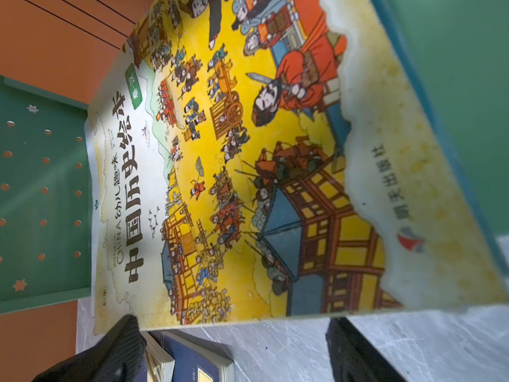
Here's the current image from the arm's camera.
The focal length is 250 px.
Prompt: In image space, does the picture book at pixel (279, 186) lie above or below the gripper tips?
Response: above

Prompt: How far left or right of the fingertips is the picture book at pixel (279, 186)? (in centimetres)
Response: right by 1.9 centimetres

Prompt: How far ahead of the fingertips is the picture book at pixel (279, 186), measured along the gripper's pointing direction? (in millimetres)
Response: 36 millimetres

